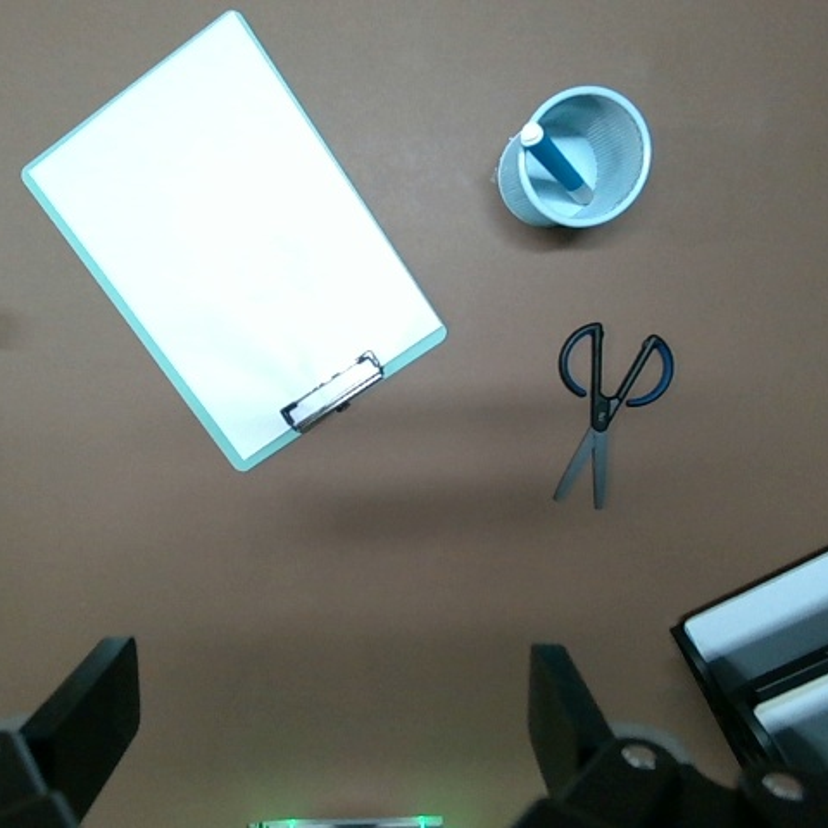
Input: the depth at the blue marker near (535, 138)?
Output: Looks like 42.8 cm.
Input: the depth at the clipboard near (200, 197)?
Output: Looks like 54.5 cm.
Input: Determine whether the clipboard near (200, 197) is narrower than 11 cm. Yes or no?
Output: no
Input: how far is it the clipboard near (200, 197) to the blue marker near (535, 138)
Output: Looks like 27.4 cm.
